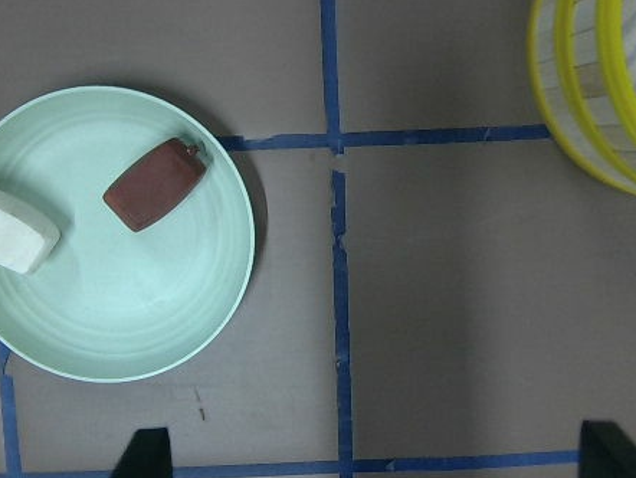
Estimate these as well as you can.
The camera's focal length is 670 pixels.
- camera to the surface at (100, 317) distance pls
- That's 0.474 m.
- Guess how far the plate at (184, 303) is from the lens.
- Roughly 0.472 m.
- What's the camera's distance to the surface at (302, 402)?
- 0.492 m or so.
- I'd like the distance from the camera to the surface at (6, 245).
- 0.425 m.
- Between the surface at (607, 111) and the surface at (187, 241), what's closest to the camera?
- I'd say the surface at (607, 111).
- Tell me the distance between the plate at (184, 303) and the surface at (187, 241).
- 0.044 m or so.
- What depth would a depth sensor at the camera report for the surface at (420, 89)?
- Approximately 0.457 m.
